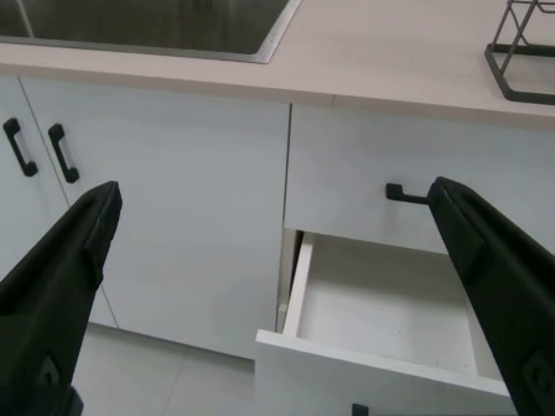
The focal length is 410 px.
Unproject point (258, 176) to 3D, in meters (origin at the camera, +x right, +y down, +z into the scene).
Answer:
(-0.029, -0.045, 0.586)

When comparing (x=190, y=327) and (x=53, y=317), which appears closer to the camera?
(x=53, y=317)

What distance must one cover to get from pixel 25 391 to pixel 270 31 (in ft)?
2.121

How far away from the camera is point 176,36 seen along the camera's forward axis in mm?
901

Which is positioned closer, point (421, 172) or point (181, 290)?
point (421, 172)

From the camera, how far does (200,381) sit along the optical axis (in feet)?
3.118

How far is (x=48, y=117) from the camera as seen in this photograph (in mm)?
580

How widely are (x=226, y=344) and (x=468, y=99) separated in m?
0.668

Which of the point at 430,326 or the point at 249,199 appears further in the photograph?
the point at 430,326

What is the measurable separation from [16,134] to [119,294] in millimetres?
381

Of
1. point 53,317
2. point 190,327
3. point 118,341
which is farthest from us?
point 118,341

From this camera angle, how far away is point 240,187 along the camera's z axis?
1.981 feet

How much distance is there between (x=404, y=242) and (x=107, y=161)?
46.7 centimetres

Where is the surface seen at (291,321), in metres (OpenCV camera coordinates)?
(0.019, 0.158, 0.565)

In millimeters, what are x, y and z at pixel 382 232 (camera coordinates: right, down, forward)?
(153, 36, 613)

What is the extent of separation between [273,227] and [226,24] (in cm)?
48.7

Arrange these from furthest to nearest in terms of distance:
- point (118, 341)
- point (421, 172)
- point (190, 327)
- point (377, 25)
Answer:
point (118, 341)
point (190, 327)
point (377, 25)
point (421, 172)

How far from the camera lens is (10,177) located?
26.64 inches

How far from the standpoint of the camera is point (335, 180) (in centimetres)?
56.9

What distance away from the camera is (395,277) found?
2.620 ft

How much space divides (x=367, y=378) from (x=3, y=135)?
0.645m

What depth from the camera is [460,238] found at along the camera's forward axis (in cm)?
12.2

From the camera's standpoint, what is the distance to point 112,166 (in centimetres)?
61.9
